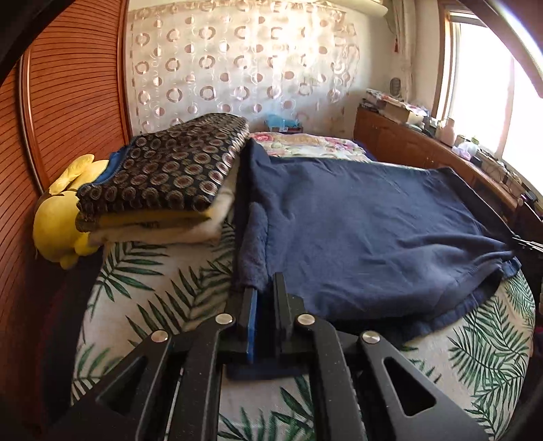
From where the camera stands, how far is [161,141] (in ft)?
0.764

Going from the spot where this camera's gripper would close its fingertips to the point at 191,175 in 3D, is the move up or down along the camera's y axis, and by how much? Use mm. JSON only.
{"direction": "up", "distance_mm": 80}

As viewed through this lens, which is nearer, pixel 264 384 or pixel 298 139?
pixel 264 384

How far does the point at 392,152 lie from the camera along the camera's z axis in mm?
1501

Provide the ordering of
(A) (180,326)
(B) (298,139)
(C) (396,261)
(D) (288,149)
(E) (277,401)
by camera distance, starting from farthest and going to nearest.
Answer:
(B) (298,139) > (D) (288,149) > (C) (396,261) > (A) (180,326) > (E) (277,401)

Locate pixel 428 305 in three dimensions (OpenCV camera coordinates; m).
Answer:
(0.124, 0.059, 0.117)

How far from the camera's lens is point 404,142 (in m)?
1.339

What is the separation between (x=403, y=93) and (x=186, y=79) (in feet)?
6.829

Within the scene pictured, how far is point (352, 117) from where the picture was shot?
1.874 metres

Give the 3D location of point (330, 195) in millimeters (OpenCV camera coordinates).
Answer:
(81, -41, 253)

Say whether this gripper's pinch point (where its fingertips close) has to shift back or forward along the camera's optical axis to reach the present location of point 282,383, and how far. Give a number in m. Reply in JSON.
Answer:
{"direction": "back", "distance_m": 0.025}

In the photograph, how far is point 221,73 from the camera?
57.27 inches

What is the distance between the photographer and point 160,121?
5.328ft

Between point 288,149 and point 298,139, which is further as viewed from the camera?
point 298,139

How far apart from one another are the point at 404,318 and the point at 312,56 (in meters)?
2.137

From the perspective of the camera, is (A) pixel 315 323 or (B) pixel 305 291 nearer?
(A) pixel 315 323

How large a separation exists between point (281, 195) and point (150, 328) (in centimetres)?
18.9

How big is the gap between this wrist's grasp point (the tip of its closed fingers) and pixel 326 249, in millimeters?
80

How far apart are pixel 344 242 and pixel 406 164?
167.8 centimetres

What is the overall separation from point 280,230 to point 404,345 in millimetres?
148

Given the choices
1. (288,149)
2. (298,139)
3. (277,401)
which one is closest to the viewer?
(277,401)

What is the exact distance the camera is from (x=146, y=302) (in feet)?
0.469

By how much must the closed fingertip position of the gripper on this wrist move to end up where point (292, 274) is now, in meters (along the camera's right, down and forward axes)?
(0.021, 0.001, 0.031)

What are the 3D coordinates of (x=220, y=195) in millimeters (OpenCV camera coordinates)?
(-51, -36, 229)

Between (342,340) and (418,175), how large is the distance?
0.426m

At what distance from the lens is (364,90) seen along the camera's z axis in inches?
65.62

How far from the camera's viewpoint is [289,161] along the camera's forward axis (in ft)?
1.045
